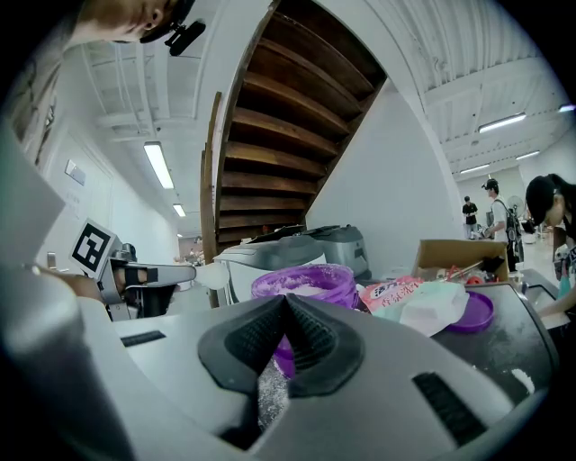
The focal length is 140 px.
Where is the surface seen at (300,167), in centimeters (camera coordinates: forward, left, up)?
(135.6, -12.0, 65.7)

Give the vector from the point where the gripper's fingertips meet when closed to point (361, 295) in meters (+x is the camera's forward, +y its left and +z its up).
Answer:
(0.258, -0.230, -0.152)

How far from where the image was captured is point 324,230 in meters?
1.125

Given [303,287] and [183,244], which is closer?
[303,287]

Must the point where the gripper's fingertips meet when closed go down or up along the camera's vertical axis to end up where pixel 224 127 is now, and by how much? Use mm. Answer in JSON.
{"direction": "up", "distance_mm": 774}

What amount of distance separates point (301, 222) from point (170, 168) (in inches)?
101.76

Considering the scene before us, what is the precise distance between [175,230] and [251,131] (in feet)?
13.418

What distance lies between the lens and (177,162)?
6.009 ft

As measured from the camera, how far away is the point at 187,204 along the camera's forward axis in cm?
355.4

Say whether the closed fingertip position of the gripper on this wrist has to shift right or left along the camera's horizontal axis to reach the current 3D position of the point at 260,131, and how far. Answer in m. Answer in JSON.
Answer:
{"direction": "left", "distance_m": 0.216}

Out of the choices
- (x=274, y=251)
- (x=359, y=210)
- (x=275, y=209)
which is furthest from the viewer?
(x=275, y=209)

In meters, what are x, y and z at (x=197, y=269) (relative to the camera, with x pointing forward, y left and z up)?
(0.202, 0.156, -0.069)

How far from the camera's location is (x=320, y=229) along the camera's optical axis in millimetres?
1164

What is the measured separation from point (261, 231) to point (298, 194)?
742 millimetres

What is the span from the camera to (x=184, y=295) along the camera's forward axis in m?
2.665

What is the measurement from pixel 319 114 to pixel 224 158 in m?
0.894

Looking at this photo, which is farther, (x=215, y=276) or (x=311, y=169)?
(x=311, y=169)

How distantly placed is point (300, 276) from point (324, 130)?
4.808 ft

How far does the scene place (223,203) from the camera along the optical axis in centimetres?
132.6

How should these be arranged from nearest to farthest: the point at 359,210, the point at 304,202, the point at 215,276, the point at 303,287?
the point at 215,276 < the point at 303,287 < the point at 359,210 < the point at 304,202

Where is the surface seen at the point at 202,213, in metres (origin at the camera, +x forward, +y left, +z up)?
(1.424, 0.999, 0.179)

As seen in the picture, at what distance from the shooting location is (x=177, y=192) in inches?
108.90

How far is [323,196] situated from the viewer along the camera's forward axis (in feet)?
5.519

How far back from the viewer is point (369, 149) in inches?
44.69

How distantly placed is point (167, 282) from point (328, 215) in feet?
5.477

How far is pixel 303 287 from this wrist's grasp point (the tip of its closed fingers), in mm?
198

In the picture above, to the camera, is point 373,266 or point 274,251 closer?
point 274,251
